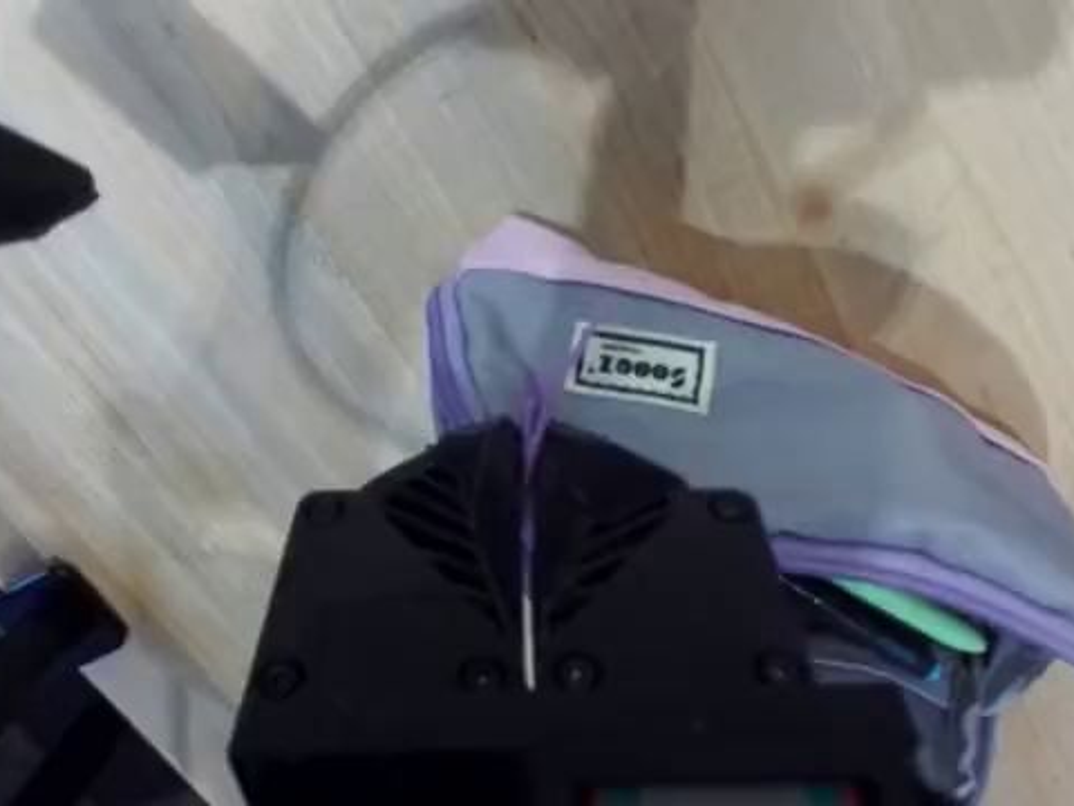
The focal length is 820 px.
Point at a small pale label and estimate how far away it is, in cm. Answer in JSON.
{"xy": [647, 368], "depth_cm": 22.2}
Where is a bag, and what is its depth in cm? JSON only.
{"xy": [909, 502], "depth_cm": 20.0}
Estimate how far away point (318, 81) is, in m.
0.25
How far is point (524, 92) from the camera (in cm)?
24.9
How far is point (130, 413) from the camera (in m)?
0.31
